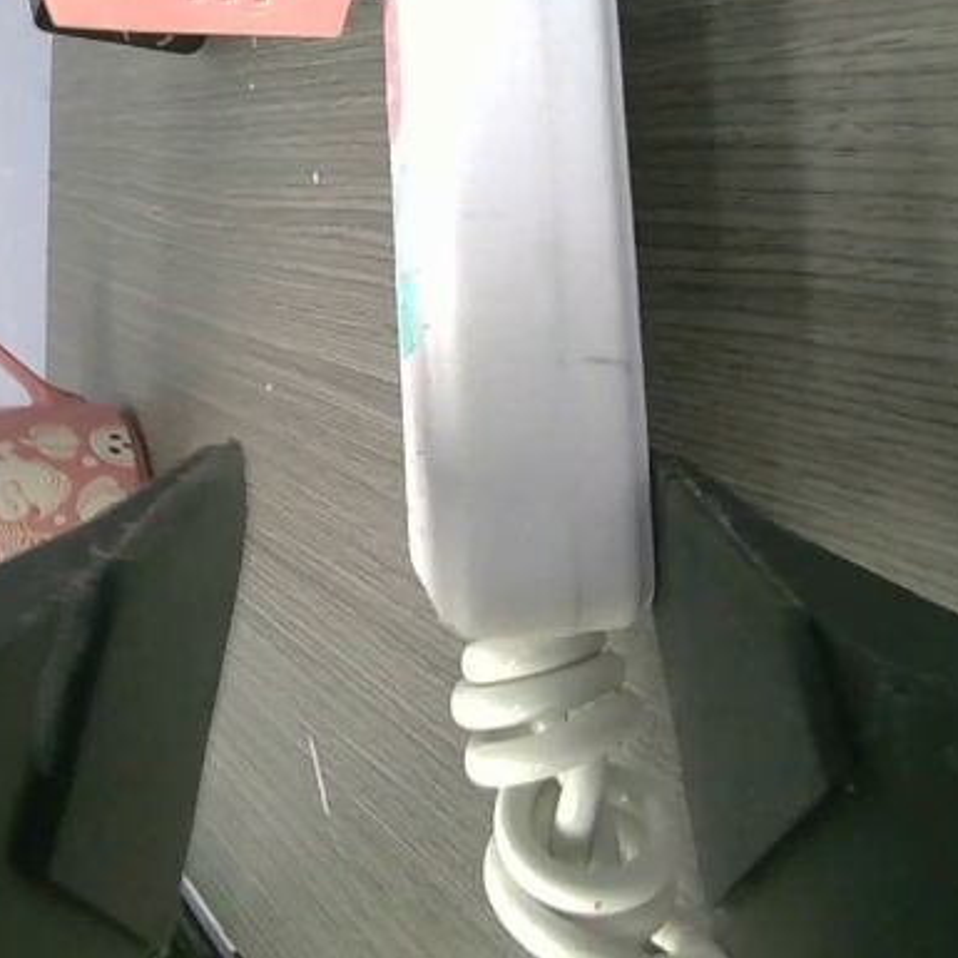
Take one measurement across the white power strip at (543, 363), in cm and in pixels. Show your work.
Actual size ~ 3.4 cm
Edge pixels: (402, 377), (642, 354)
Size in pixels = sqrt((642 - 402)**2 + (377 - 354)**2) = 241 px
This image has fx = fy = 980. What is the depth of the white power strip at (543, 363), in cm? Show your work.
Distance = focal length * actual size / size in pixels = 980 * 3.4 / 241 = 13.8 cm
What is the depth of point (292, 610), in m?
0.318
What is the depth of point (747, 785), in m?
0.097
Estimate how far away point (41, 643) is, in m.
0.078
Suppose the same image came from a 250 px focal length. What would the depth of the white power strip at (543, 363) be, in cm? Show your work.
Distance = focal length * actual size / size in pixels = 250 * 3.4 / 241 = 3.5 cm
